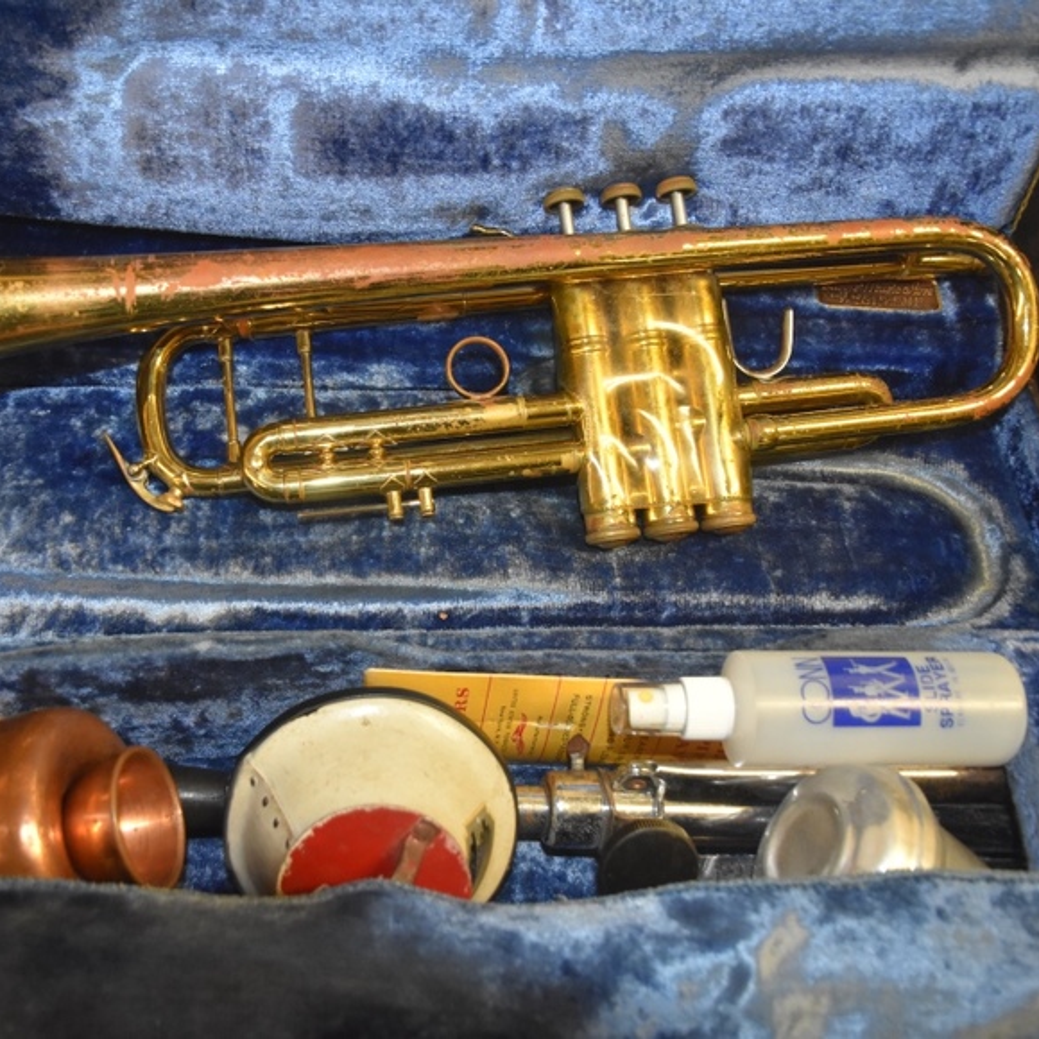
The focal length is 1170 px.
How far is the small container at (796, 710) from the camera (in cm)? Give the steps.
Edge pixels: (613, 708), (1028, 708)
Actual size ≈ 14.1 cm
Size in pixels = 1028 − 613 = 415 px
Distance from the camera = focal length × actual size ÷ size in pixels = 1170 × 14.1 ÷ 415 = 39.8 cm
